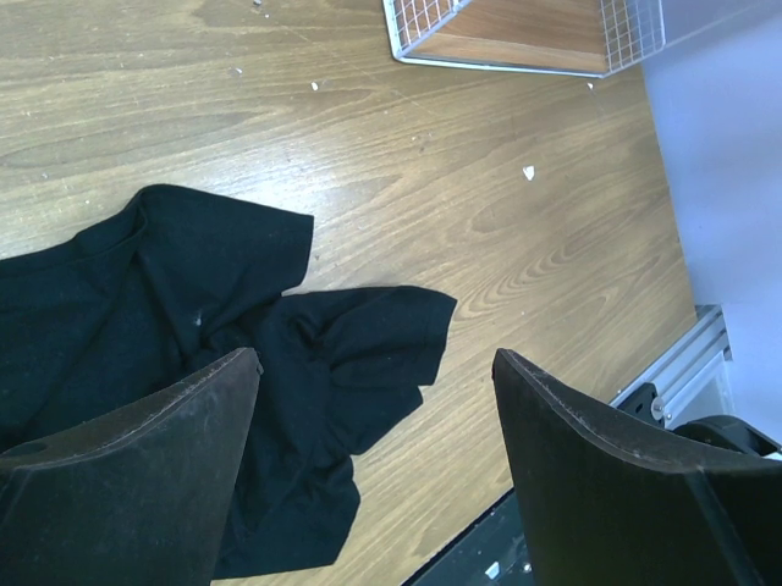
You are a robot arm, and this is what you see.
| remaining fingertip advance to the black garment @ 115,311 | 3.7in |
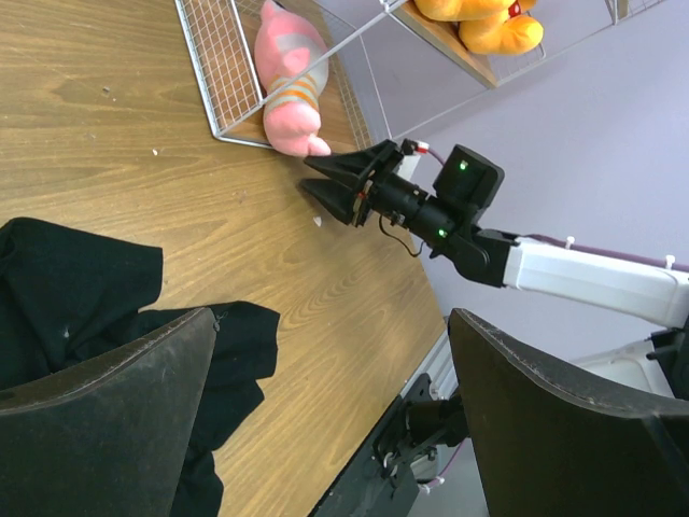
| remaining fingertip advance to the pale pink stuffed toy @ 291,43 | 17.1in |
